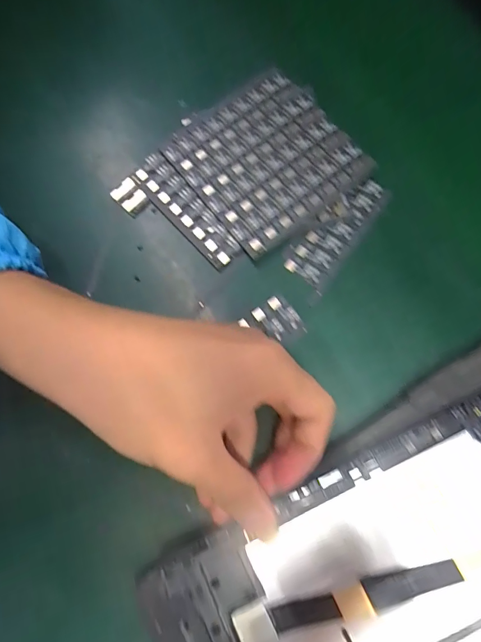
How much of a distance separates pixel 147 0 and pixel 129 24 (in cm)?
5.0

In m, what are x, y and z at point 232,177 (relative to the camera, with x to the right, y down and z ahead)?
(-0.005, -0.097, 0.269)

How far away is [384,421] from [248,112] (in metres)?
0.224

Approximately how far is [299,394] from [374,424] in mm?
62

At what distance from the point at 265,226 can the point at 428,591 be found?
0.219 meters

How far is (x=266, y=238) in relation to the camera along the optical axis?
0.257 meters

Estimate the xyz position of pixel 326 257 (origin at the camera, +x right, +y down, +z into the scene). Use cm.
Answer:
(5.6, -4.1, 25.7)

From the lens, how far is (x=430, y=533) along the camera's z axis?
0.662ft

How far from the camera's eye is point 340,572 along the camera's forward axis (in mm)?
200

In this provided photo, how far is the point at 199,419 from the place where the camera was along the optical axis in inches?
6.71

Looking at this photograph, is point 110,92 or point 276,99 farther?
point 110,92

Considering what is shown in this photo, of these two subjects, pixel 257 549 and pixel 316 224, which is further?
pixel 316 224

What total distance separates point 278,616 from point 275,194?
0.785 feet

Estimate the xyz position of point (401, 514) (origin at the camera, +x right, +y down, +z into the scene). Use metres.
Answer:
(0.084, 0.101, 0.205)

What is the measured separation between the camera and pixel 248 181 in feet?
0.876

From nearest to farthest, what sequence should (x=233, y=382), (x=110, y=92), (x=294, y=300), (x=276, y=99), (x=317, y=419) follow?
(x=233, y=382)
(x=317, y=419)
(x=294, y=300)
(x=276, y=99)
(x=110, y=92)

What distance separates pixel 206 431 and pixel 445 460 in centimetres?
13.1

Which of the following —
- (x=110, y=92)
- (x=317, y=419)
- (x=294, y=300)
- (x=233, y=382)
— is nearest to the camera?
(x=233, y=382)

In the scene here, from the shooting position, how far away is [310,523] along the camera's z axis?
207 millimetres

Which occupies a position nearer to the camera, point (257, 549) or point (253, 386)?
point (253, 386)

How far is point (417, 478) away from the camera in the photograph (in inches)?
8.21

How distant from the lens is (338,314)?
0.247m

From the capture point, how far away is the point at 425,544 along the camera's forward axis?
20.0 cm
